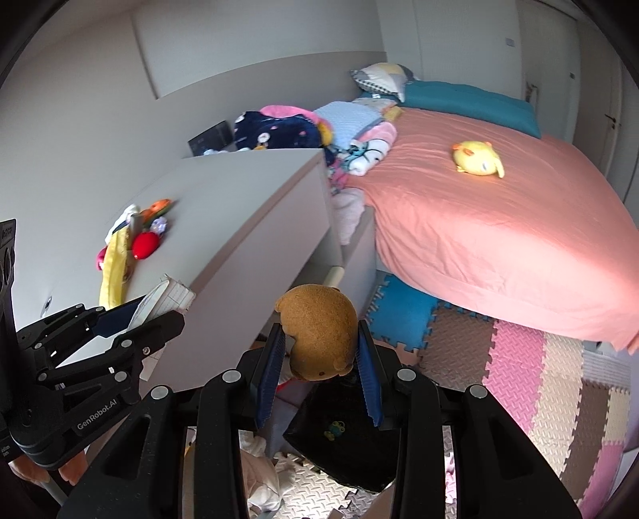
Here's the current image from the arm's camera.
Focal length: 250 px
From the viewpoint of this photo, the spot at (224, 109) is 26.4 inches away.
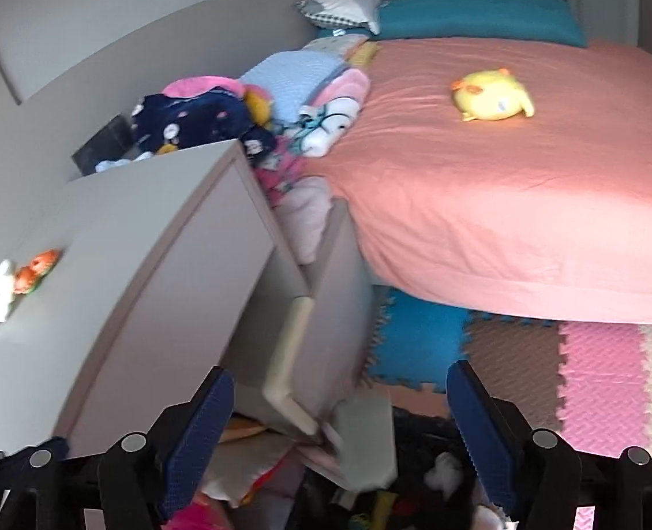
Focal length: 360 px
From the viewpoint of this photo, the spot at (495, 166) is 26.6 inches away.
